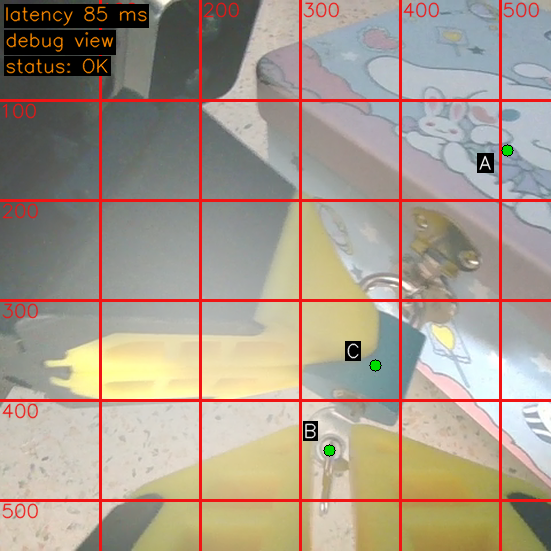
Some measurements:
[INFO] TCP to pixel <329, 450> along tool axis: 0.011 m.
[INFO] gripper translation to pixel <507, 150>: 0.049 m to the right, 0.050 m up and 0.060 m forward.
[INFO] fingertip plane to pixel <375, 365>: 0.017 m.
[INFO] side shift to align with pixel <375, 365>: 0.010 m to the right.
